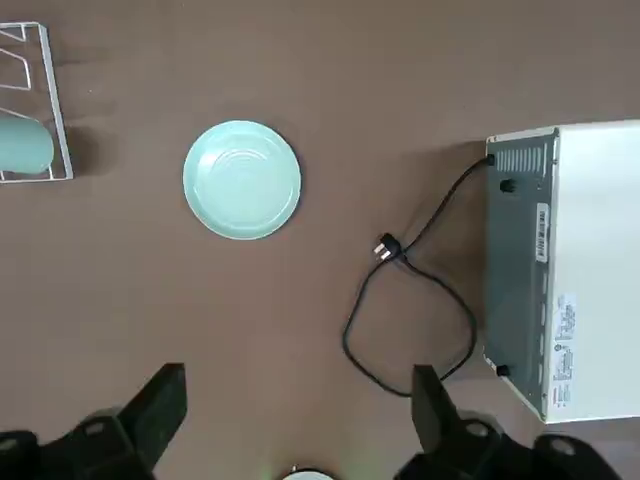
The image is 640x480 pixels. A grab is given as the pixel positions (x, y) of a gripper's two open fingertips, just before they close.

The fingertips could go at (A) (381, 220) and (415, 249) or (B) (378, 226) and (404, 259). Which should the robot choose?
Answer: B

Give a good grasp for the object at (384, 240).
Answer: [[371, 237], [395, 262]]

